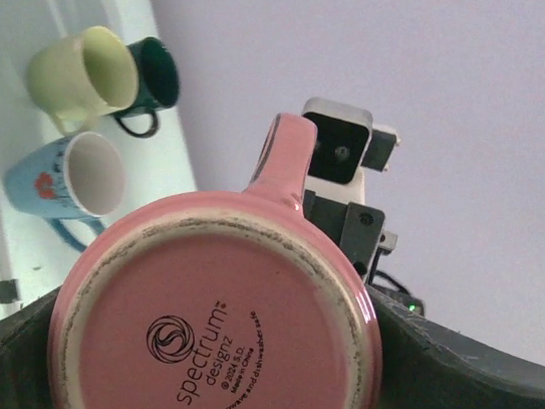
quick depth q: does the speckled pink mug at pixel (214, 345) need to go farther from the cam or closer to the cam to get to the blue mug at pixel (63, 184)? farther
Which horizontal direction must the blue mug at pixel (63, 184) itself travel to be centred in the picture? right
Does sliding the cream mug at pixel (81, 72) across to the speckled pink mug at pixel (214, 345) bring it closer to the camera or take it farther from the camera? closer
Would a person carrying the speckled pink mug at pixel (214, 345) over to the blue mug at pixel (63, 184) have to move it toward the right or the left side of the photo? left
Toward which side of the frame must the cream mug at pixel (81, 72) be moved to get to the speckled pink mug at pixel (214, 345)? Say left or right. right
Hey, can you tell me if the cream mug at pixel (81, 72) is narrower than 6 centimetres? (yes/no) no
